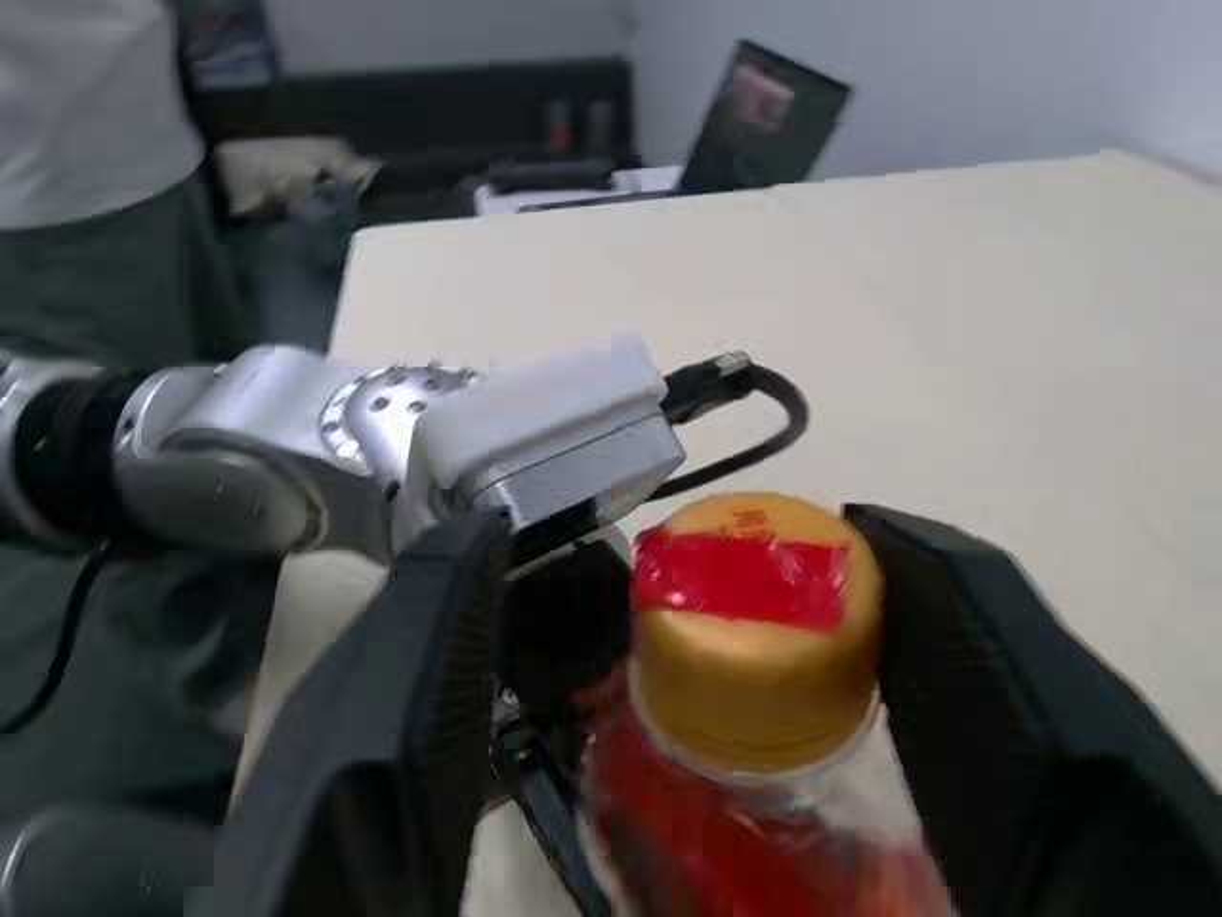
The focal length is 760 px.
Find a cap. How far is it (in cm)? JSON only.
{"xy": [757, 587], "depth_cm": 8.6}
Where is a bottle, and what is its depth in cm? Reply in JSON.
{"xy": [732, 820], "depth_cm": 10.1}
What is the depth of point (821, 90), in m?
0.854
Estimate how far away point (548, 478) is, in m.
0.139
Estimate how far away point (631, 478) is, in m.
0.144
